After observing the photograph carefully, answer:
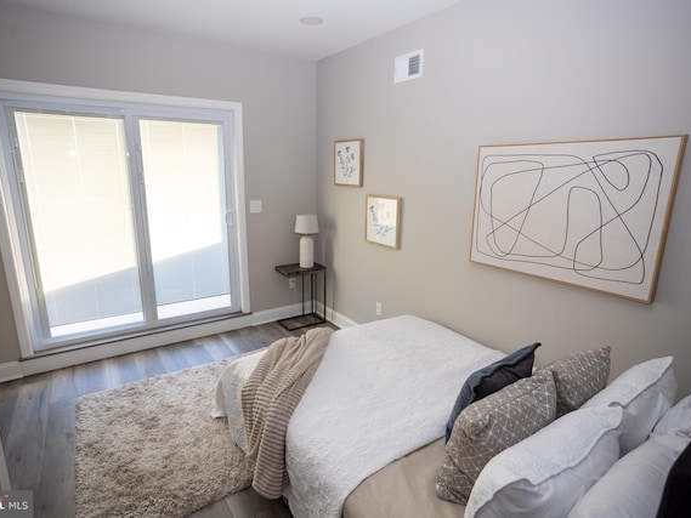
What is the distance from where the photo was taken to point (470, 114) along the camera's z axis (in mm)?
2414

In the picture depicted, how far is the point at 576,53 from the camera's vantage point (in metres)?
1.89

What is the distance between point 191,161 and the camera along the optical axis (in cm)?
343

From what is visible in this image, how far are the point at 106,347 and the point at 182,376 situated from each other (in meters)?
0.84

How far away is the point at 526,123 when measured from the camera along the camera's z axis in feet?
7.03

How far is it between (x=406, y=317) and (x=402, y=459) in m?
1.47

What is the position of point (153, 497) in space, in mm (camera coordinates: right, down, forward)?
(-960, 1195, 1815)

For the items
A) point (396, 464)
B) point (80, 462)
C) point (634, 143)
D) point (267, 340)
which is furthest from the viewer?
point (267, 340)

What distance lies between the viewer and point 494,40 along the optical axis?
2.22 metres

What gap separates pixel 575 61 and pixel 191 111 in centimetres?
293

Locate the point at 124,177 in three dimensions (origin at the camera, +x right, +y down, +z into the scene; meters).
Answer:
(-1.91, -0.70, 3.13)

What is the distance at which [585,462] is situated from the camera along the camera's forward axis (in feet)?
3.37

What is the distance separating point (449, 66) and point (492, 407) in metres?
2.22

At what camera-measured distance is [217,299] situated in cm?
385

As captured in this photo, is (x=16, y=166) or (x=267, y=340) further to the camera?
(x=267, y=340)

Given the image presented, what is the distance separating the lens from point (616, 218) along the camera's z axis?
1820mm

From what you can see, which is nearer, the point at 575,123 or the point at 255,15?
the point at 575,123

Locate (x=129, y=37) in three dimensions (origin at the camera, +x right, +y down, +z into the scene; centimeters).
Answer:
(-170, -174, 285)

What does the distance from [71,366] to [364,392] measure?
2.67m

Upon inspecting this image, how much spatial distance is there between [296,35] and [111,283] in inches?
105

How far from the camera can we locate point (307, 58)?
3.68 meters

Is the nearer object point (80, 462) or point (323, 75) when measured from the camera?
point (80, 462)

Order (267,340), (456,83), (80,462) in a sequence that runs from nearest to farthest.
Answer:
1. (80,462)
2. (456,83)
3. (267,340)
